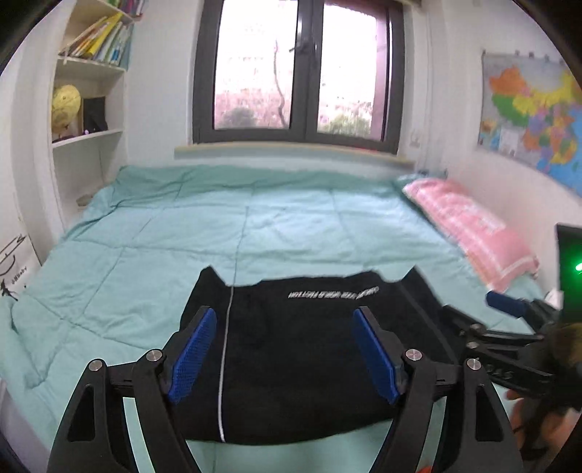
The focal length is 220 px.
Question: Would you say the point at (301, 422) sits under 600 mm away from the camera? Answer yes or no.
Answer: yes

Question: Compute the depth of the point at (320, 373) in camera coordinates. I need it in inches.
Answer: 11.2 in

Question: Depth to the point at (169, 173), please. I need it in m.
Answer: 1.013 m

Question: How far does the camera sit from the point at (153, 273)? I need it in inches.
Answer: 20.6 in

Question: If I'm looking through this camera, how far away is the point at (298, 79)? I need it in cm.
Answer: 99.7 cm

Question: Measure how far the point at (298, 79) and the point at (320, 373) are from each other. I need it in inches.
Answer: 52.1 in

